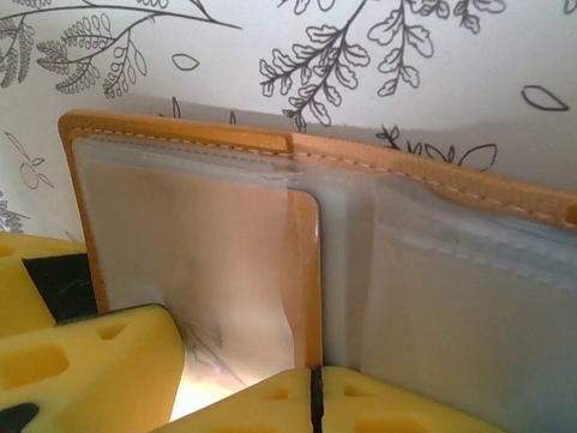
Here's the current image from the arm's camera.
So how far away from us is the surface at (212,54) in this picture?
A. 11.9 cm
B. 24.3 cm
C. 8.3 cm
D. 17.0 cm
C.
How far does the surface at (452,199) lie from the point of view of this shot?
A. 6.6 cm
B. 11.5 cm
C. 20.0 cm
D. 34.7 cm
A.
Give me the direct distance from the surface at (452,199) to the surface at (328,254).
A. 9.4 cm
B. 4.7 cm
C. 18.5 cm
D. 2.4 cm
D.
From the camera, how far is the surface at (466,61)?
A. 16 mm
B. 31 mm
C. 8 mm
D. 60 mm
D.
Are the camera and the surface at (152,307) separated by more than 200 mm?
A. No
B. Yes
A.
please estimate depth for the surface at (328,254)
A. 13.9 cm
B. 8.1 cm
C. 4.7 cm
B.
